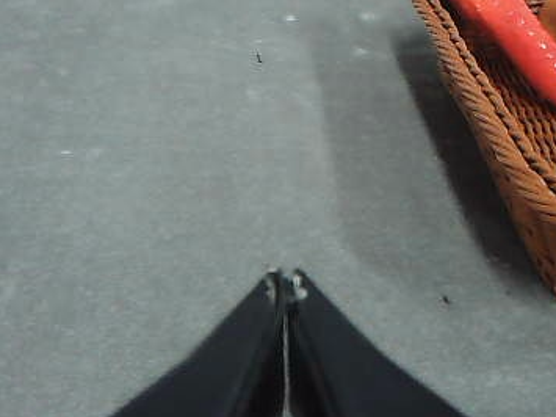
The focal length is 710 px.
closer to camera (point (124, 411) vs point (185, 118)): point (124, 411)
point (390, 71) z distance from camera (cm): 48.5
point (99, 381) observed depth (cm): 26.9
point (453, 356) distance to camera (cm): 28.1
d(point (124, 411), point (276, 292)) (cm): 4.0
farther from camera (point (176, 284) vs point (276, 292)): point (176, 284)
